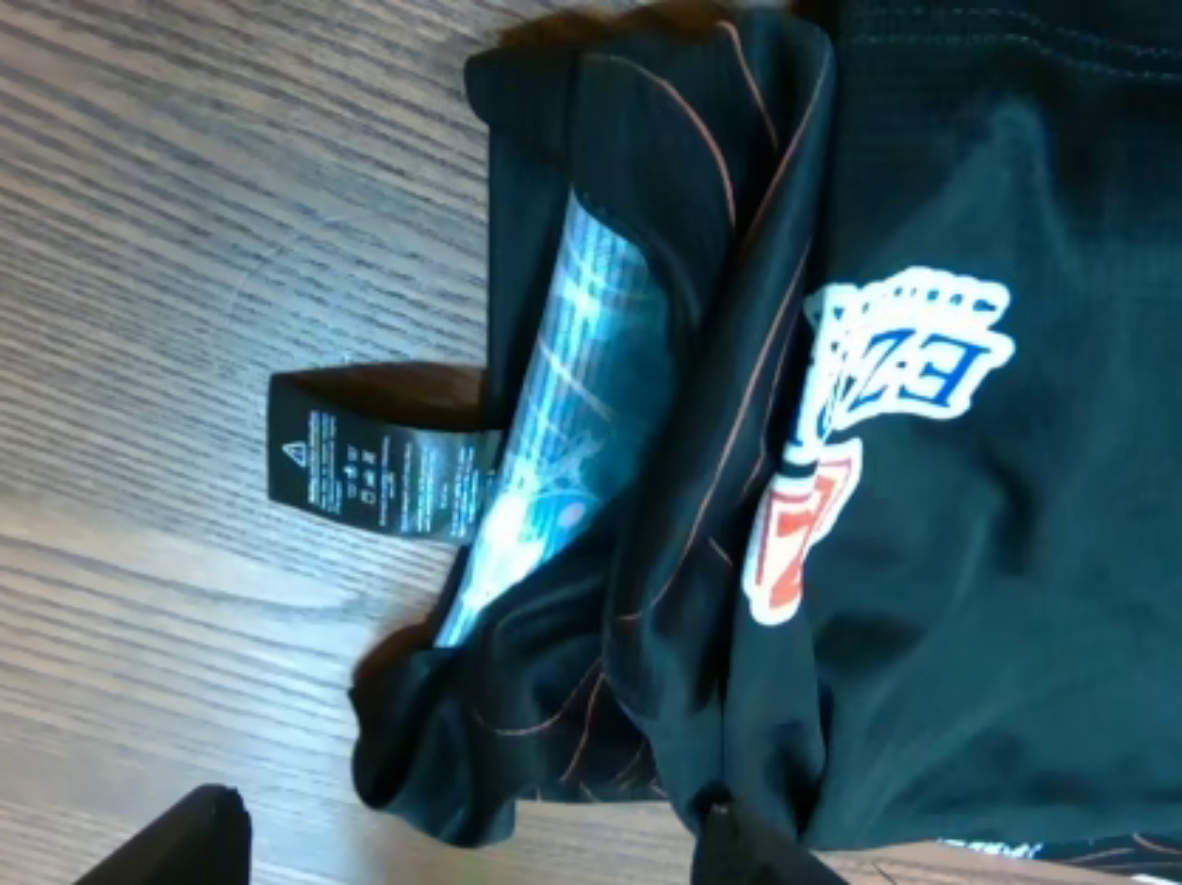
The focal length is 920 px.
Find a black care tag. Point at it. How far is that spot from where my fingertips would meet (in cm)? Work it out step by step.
Where the fingertips would meet: at (468, 836), depth: about 9.5 cm
Black care tag: at (397, 479), depth: about 17.6 cm
Forward = object depth - fingertip depth = 17.6 - 9.5 = 8.1 cm
Right of the fingertips: about -1.4 cm
Down from the fingertips: about -4.0 cm
Straight-line distance = sqrt(forward^2 + right^2 + down^2) = sqrt(8.1^2 + (-1.4)^2 + (-4.0)^2) = 9.1 cm
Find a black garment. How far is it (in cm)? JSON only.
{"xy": [1070, 665], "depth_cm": 18.0}
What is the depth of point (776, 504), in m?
0.135
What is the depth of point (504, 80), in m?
0.136
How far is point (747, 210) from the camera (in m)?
0.122
